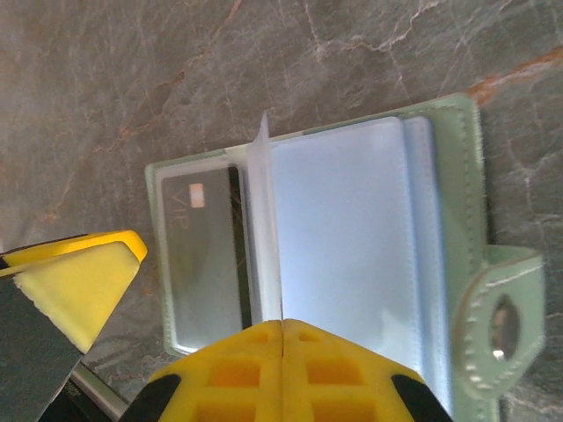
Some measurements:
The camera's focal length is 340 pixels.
Give me the direct distance from the spot at pixel (433, 115) to the sage-green folding card holder at (461, 176).
=> Roughly 20 mm.
For the log: distance between the spot at pixel (95, 258) and the spot at pixel (439, 261)?
=> Roughly 124 mm.
Depth-wise, how much farther is the spot at pixel (325, 312) than the spot at pixel (439, 261)?
=> by 23 mm
The sage-green folding card holder at (461, 176) — depth?
=> I'd say 96 mm.
